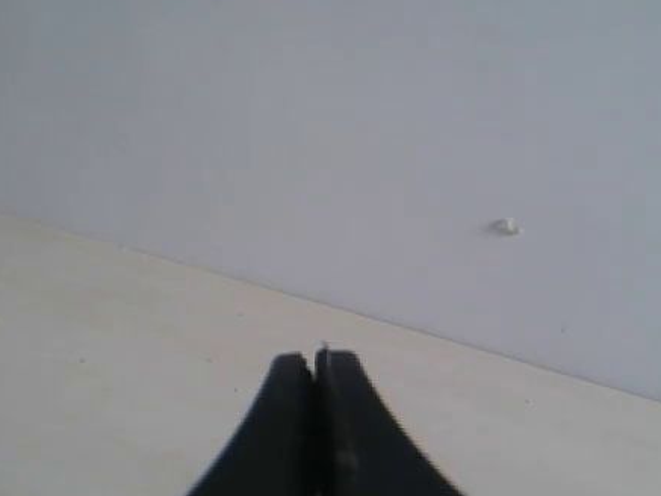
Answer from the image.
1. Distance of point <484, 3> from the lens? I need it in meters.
0.528 meters.
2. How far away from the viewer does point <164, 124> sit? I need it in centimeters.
61.4 centimeters.
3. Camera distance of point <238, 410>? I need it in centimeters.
52.3 centimeters.
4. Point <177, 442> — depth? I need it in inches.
18.7 inches.
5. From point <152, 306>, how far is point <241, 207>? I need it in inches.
4.4 inches.
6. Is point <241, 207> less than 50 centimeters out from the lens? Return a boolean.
False
